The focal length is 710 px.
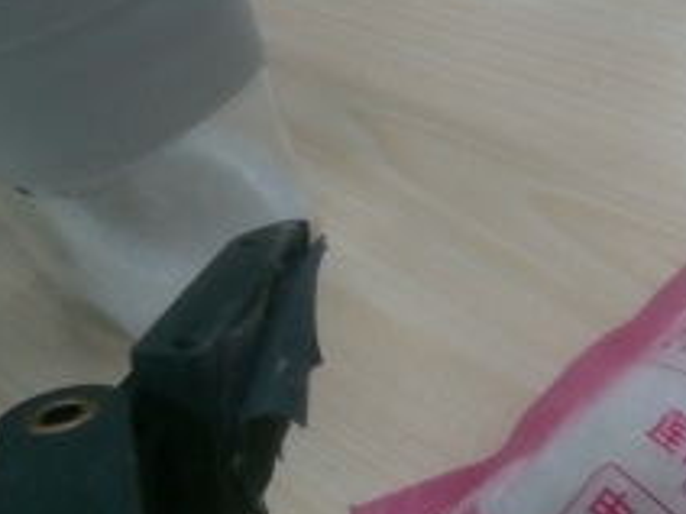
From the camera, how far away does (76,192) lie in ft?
0.58

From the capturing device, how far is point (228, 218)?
0.702 ft

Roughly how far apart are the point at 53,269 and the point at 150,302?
0.04 m

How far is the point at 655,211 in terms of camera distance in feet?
0.72

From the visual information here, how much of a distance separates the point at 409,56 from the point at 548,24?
6.6 cm

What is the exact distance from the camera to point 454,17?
1.038ft

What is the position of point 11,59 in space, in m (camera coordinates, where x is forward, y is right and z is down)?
(0.145, -0.063, -0.038)

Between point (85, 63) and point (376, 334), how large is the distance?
0.346 ft

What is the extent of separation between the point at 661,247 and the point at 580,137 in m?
0.06

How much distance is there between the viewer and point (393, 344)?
20.6 cm

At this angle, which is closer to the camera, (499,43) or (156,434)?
(156,434)

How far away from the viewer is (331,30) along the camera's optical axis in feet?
1.07

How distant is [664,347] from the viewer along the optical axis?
0.468ft

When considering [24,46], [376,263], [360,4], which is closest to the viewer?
[24,46]

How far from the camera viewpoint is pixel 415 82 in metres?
0.29

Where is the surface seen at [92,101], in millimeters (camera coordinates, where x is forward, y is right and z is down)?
(156, -52, -33)
